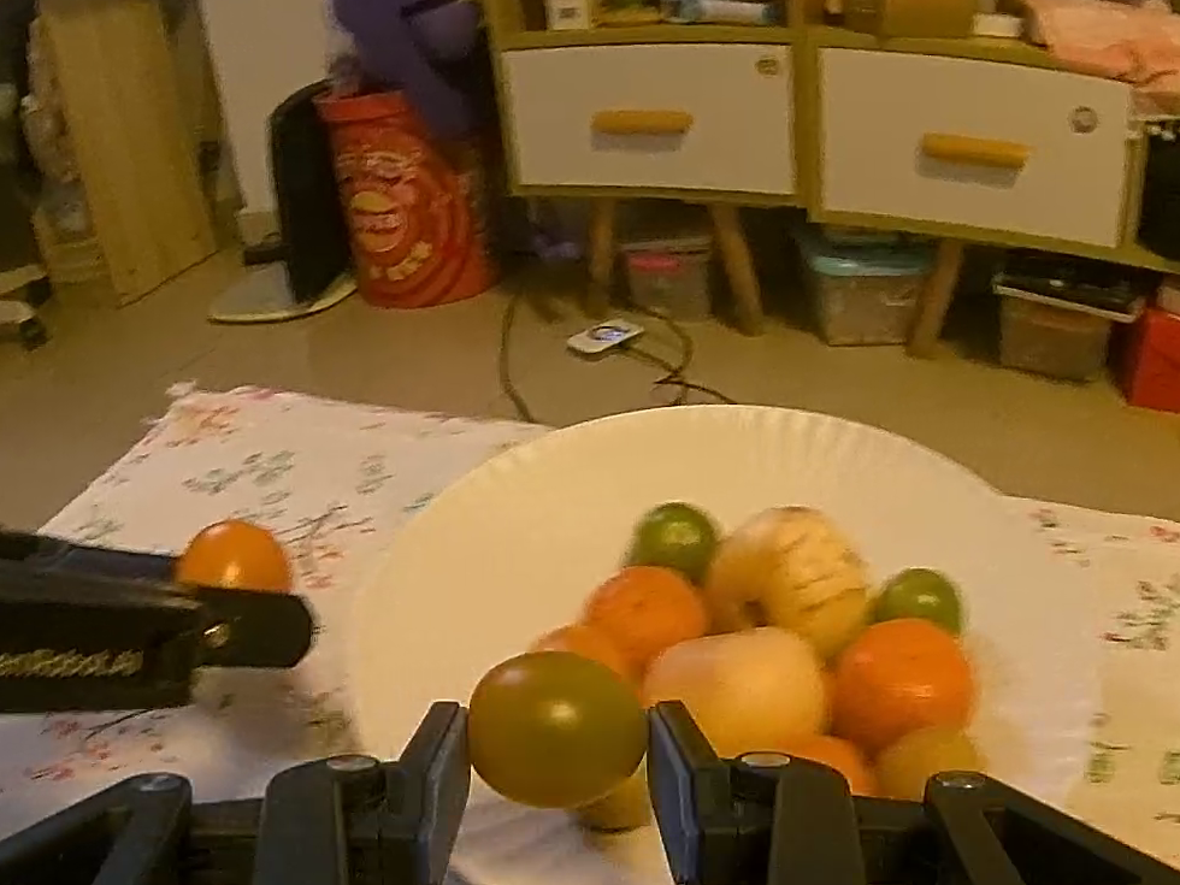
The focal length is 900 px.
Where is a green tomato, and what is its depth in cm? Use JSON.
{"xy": [560, 727], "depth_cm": 13.3}
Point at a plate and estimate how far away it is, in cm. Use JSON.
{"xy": [506, 553], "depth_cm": 29.2}
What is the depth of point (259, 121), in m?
1.542
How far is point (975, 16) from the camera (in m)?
0.805
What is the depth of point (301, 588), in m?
0.321
